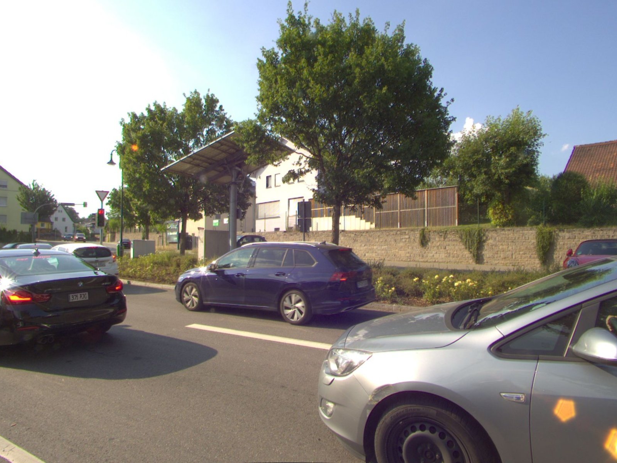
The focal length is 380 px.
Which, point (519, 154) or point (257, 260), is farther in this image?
point (519, 154)

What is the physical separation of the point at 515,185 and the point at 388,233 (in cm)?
779

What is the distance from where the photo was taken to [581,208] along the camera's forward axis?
19382 millimetres

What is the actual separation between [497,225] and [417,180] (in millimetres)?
13813

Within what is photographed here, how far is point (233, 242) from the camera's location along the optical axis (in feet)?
48.9

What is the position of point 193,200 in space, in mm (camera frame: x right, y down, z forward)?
(-5294, -1398, 17198)

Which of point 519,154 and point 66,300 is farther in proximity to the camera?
point 519,154

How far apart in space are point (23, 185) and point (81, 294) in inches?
2367

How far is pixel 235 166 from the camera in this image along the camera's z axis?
1537 cm

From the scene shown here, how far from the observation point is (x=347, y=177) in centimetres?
1113

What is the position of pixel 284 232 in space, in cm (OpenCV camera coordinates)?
(-212, 6, 3342)

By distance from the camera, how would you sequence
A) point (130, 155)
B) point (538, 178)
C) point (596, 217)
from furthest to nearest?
point (538, 178) → point (596, 217) → point (130, 155)

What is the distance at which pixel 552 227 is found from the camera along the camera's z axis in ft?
66.3

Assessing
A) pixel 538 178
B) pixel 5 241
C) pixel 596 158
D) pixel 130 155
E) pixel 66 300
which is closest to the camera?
pixel 66 300

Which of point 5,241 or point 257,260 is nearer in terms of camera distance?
point 257,260

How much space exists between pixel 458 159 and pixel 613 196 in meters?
7.23

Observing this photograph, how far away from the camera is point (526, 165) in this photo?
71.4 feet

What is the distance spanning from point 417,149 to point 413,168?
113 centimetres

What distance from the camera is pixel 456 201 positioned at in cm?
2475

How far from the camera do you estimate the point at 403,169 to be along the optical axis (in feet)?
33.5

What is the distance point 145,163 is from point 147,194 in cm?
134

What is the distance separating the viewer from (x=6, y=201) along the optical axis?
2266 inches

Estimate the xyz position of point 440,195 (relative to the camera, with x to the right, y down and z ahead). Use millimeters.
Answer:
(8679, -2255, 25623)
